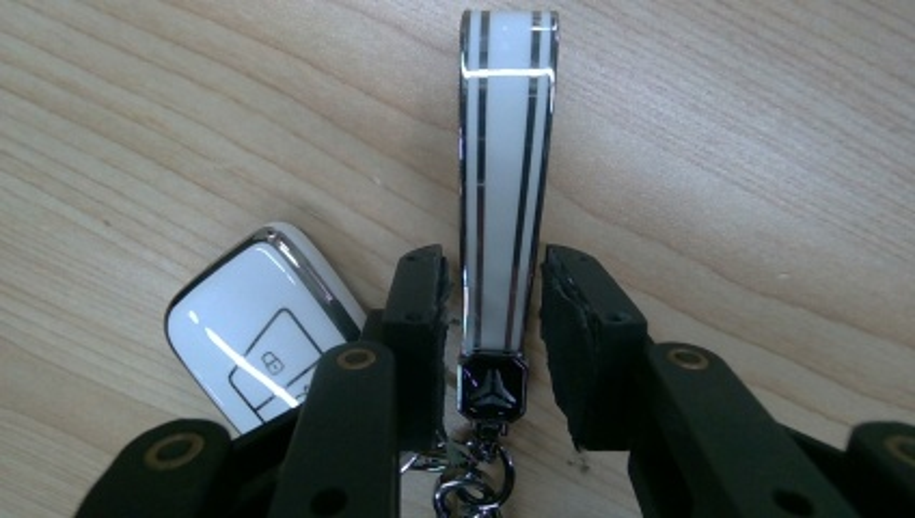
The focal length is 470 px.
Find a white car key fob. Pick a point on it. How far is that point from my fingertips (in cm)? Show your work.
Where the fingertips would meet: pixel (493, 286), depth ≈ 11.2 cm
White car key fob: pixel (264, 309), depth ≈ 10.3 cm
Forward = object depth - fingertip depth = 10.3 - 11.2 = -0.9 cm
Right of the fingertips ≈ -5.1 cm
Down from the fingertips ≈ 0.5 cm
Straight-line distance = √(forward² + right² + down²) = √((-0.9)² + (-5.1)² + 0.5²) = 5.2 cm
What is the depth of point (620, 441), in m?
0.078
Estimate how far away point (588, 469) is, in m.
0.122
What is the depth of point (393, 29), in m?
0.103
